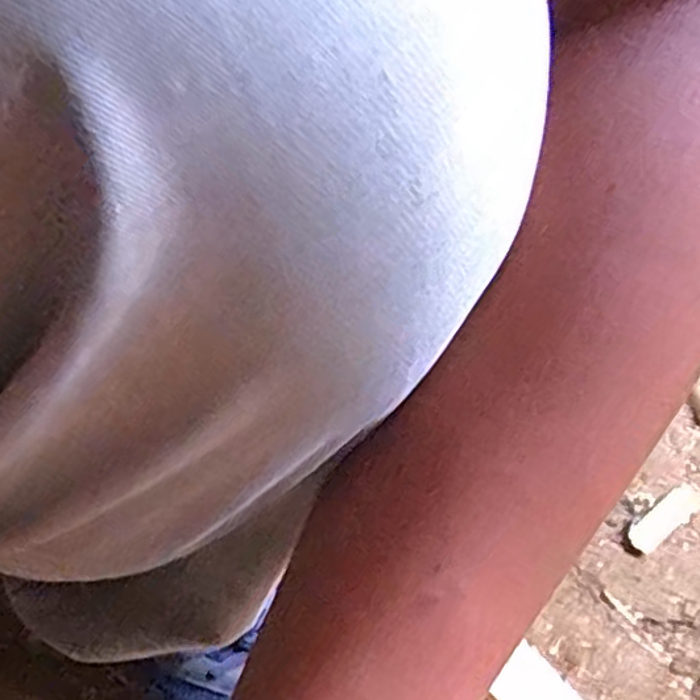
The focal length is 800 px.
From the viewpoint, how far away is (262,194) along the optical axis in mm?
89

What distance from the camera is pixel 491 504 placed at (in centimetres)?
15.7

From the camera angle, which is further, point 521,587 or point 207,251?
point 521,587

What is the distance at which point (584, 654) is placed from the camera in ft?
1.616

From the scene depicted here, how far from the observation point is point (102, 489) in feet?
0.437

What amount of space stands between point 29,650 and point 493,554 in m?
0.433

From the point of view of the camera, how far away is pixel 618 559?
0.532 meters

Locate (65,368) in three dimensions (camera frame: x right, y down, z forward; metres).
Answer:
(-0.034, 0.002, 0.098)

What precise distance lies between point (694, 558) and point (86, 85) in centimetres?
55.0

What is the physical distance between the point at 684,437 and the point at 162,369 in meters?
0.558

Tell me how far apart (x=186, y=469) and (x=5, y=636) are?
44.5 cm

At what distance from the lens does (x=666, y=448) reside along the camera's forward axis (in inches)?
22.85

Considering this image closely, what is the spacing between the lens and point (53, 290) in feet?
0.300

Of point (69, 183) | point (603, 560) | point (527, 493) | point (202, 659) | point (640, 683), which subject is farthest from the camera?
point (603, 560)

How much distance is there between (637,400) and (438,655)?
0.066m

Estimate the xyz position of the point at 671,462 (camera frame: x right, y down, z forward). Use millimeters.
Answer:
(236, 82, 572)

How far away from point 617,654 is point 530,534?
39.0 cm

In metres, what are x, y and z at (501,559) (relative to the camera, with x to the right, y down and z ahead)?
(0.031, 0.043, 0.160)

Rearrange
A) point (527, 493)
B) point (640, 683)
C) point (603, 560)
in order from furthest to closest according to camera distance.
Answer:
point (603, 560) → point (640, 683) → point (527, 493)

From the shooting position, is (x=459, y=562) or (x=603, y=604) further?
(x=603, y=604)

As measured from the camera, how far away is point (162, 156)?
0.082 metres

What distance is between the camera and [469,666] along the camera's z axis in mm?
164

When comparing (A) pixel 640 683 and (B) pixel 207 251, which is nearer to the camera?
(B) pixel 207 251
